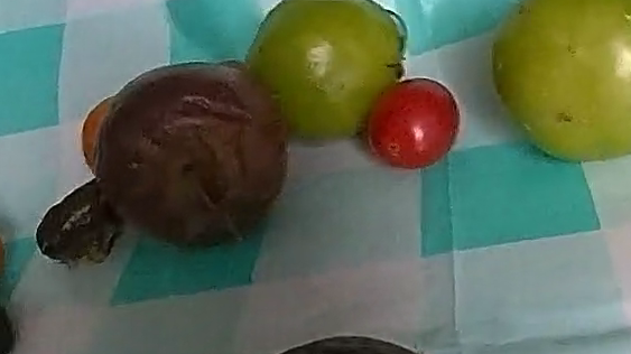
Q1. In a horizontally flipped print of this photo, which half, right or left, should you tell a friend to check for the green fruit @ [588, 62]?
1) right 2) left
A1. 2

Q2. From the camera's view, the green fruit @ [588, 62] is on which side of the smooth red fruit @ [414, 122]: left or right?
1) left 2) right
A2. 2

